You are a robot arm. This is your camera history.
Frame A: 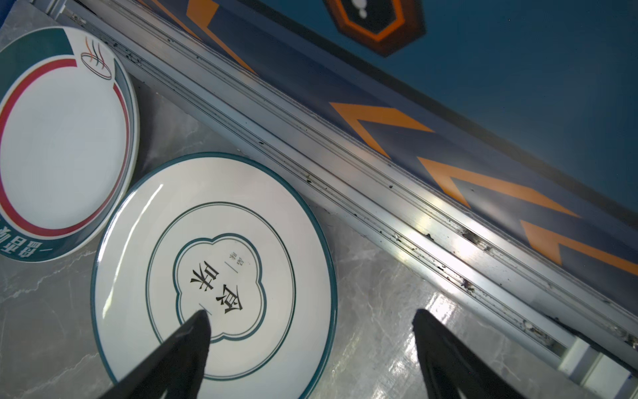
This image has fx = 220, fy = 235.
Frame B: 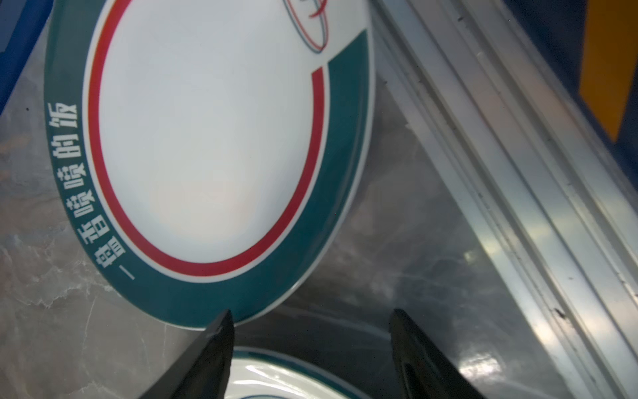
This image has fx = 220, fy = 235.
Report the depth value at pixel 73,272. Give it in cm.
~19.2 centimetres
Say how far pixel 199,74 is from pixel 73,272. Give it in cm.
~20.4 centimetres
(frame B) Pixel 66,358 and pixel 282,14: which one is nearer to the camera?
pixel 282,14
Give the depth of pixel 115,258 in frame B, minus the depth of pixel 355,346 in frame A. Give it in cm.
-3.6 centimetres
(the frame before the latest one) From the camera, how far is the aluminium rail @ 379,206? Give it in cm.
~18.7 centimetres
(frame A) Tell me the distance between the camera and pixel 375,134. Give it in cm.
~17.5 centimetres
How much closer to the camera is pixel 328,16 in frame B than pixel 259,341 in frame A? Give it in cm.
9.7 centimetres
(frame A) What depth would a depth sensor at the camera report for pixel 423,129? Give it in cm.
~13.1 centimetres
